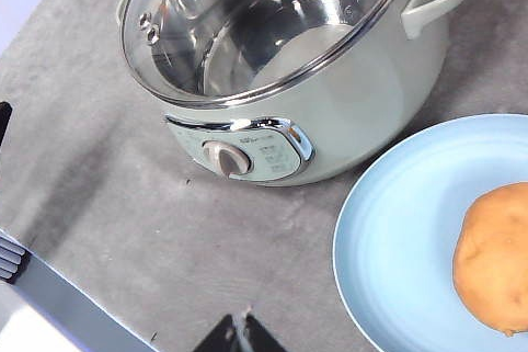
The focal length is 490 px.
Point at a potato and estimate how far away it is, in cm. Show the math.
Pixel: (511, 247)
Edges: (496, 329), (524, 182)
Size in pixels = sqrt((524 - 496)^2 + (329 - 182)^2) = 150 px
Real size: about 9.2 cm
Distance = focal length * real size / size in pixels = 490 * 9.2 / 150 = 30.1 cm
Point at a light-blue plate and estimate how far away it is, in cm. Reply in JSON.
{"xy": [399, 223], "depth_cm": 38.8}
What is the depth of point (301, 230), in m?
0.429
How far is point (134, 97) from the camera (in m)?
0.607
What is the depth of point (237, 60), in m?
0.496
